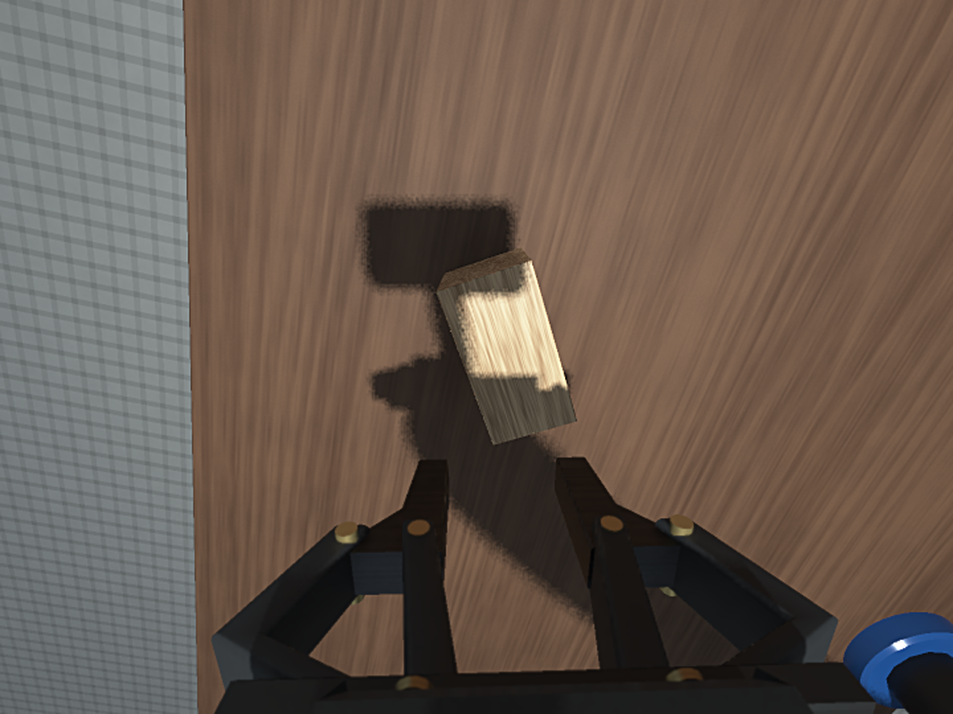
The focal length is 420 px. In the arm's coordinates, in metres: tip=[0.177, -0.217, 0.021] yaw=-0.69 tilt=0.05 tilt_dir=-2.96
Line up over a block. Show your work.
Block: pixel (507, 345)
Where the gripper would land: (492, 361)
Error right in the image ≈ 0.007 m
Error up in the image ≈ 0.007 m
Image right, in the arm's axes = (cos(yaw), sin(yaw)) = (cos(-0.69), sin(-0.69)) = (0.771, -0.637)
Image up, in the arm's axes = (-sin(yaw), cos(yaw)) = (0.637, 0.771)
Move = error right · image right + error up · image up = 0.007 · (0.771, -0.637) + 0.007 · (0.637, 0.771) = (0.010, 0.001) m
New position = tip + move = (0.177, -0.217) + (0.010, 0.001) = (0.187, -0.216) m
Length of the move = √(0.010² + 0.001²) = 0.010 m
Lined up before the move (within 0.02 m)? 0.010 < 0.02, so yes
